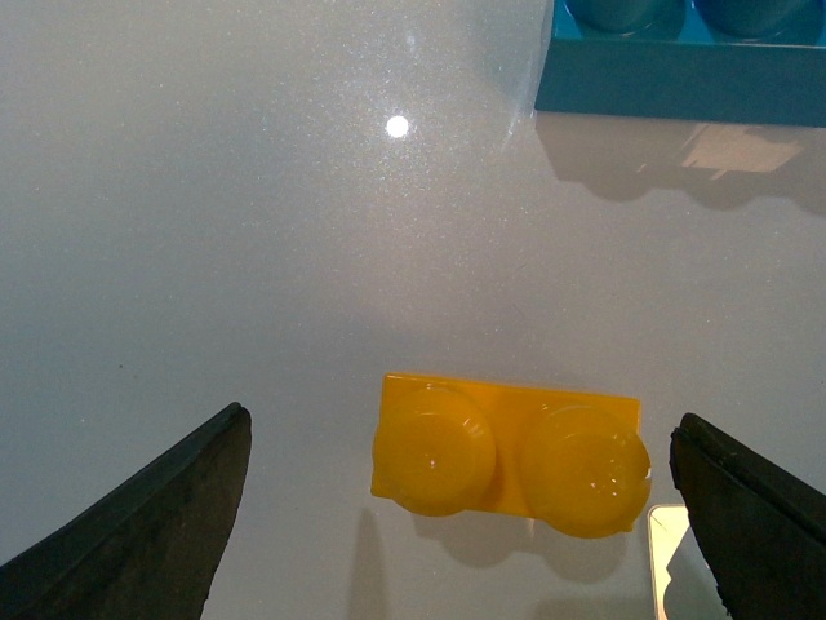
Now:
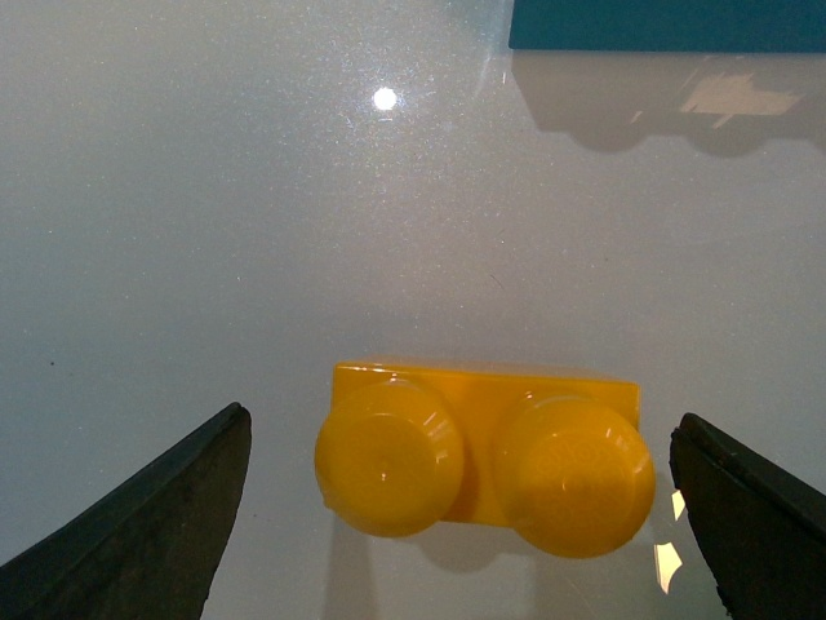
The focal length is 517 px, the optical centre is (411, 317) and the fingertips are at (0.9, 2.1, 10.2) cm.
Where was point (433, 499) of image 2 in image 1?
[471, 484]
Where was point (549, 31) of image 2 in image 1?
[570, 96]
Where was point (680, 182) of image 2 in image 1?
[680, 229]
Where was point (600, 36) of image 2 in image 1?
[614, 103]
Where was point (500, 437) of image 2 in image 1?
[523, 438]
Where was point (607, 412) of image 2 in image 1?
[613, 421]
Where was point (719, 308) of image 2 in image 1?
[711, 339]
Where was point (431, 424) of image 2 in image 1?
[469, 424]
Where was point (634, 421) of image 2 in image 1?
[636, 430]
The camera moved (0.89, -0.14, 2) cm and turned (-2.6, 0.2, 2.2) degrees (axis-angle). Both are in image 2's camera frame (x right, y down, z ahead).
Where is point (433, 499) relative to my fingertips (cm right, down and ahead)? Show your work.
Match in image 1: (471, 484)
Lens distortion: small
Without the rotation = (471, 484) rotated by (2.6, -0.2, -2.2) degrees = (474, 456)
Parallax in y = 456 - 499 = -43 px
Pixels from centre = 456 - 317 = 139 px
Depth = (focal length * move down - pixels from centre * move ahead) / parallax = (517 * (-0.14) - 139 * 2) / (-43) = (-72.38 - 278) / (-43) = -350.38 / (-43) = 8.1 cm
Right of the camera = (x - centre x) * depth / focal length = (433 - 411) * 8.1 / 517 = 0.3 cm
Down from the camera = (y - centre y) * depth / focal length = (499 - 317) * 8.1 / 517 = 2.9 cm
Offset = (right, down, depth) - fingertips = (0.3, 2.9, 8.1) - (0.9, 2.1, 10.2) = (-0.6, 0.8, -2.1) cm
Between the fingers? yes
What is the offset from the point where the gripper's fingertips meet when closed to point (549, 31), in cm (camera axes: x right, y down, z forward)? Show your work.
Match in image 1: (570, 96)
Lens distortion: small
Without the rotation = (570, 96) rotated by (2.6, -0.2, -2.2) degrees = (562, 62)
Parallax in y = 62 - 31 = 31 px
Pixels from centre = 62 - 317 = -255 px
Depth = (focal length * move down - pixels from centre * move ahead) / parallax = (517 * (-0.14) - (-255) * 2) / 31 = (-72.38 - (-510)) / 31 = 437.62 / 31 = 14.1 cm
Right of the camera = (x - centre x) * depth / focal length = (549 - 411) * 14.1 / 517 = 3.8 cm
Down from the camera = (y - centre y) * depth / focal length = (31 - 317) * 14.1 / 517 = -7.8 cm
Offset = (right, down, depth) - fingertips = (3.8, -7.8, 14.1) - (0.9, 2.1, 10.2) = (2.9, -9.9, 3.9) cm
Between the fingers? no
